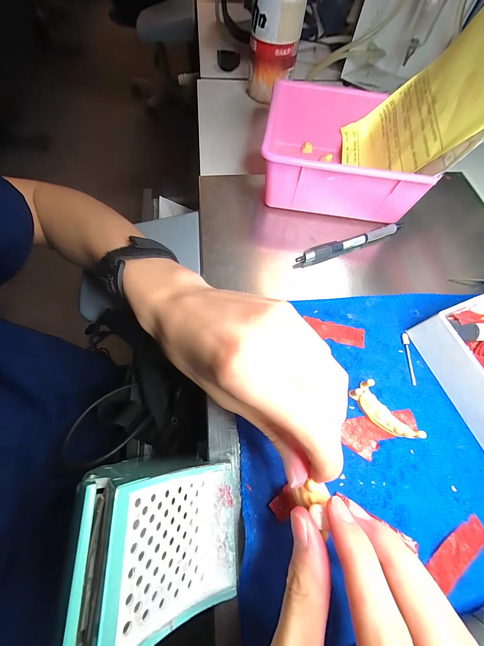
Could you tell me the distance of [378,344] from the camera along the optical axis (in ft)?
0.75

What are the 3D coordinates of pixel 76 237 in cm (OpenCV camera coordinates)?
(-15.6, -8.1, 23.0)

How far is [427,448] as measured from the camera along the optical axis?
19.6cm

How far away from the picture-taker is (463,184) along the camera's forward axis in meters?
0.36

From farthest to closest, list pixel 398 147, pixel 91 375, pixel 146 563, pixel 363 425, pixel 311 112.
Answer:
pixel 91 375
pixel 311 112
pixel 398 147
pixel 363 425
pixel 146 563

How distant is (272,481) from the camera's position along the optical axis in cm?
18.5

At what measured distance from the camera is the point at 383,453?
7.62 inches

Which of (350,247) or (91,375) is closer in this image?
(350,247)

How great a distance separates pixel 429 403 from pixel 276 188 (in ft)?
0.84

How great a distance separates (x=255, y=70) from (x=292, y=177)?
0.24 meters

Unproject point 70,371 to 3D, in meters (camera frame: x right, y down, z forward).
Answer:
(-0.239, 0.067, 0.339)

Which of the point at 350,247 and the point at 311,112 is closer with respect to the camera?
the point at 350,247

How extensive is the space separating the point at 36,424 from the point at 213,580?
0.741ft

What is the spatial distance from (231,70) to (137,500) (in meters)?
0.61

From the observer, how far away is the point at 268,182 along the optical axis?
0.26 meters

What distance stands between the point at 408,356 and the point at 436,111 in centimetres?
23.5

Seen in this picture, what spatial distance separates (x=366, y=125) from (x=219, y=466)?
1.383ft

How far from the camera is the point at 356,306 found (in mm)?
244

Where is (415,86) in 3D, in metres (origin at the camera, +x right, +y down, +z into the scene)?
(0.192, -0.260, 0.268)

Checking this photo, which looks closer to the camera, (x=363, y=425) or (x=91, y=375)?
(x=363, y=425)

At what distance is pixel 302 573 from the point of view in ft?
0.36

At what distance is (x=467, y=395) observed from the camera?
0.20 m

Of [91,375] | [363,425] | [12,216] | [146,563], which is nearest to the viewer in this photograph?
[146,563]
